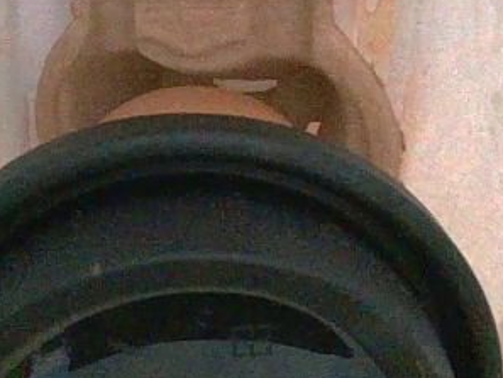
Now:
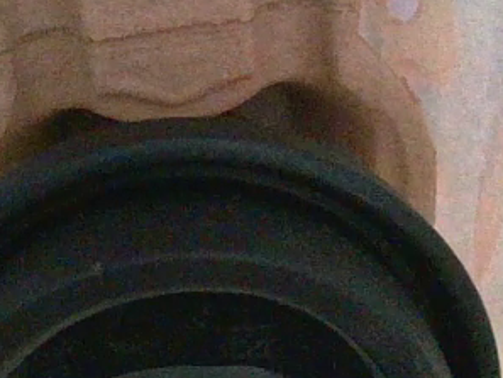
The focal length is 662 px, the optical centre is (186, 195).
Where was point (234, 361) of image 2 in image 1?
moved
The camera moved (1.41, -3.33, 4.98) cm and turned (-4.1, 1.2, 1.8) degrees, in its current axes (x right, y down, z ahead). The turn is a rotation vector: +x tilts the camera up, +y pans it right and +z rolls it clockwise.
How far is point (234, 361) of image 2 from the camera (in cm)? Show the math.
Same point in image 1: it moved, so can't triangulate
Estimated depth ≈ 7.4 cm
